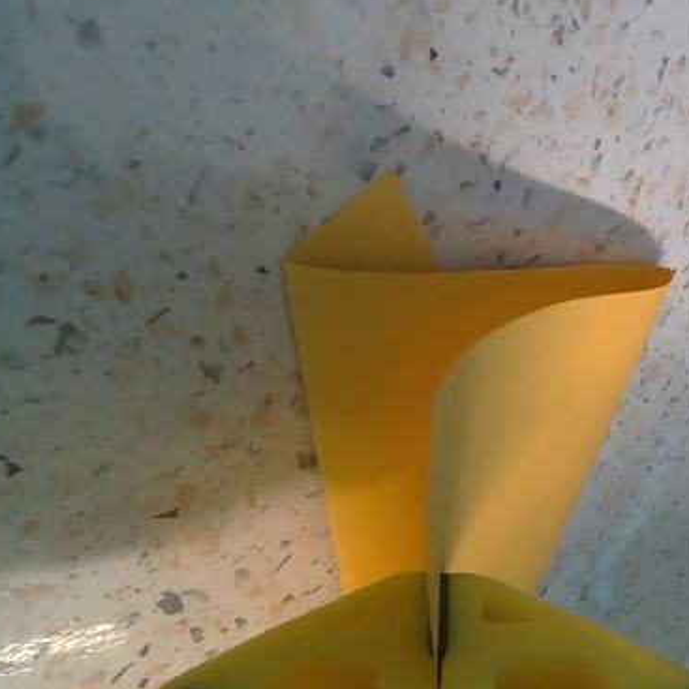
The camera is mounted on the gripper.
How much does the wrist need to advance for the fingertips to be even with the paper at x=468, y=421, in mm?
Roughly 29 mm.
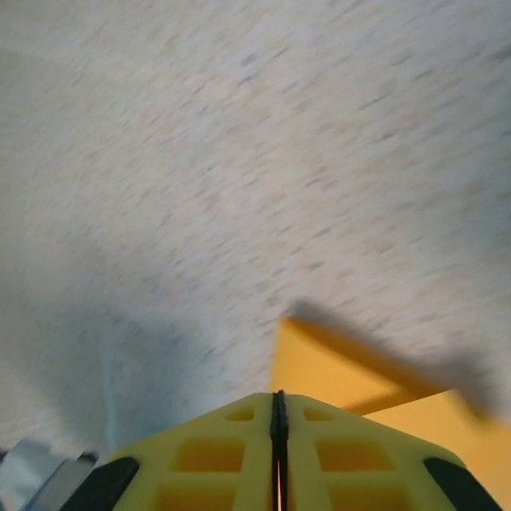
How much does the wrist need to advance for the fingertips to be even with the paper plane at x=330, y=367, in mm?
Roughly 53 mm.
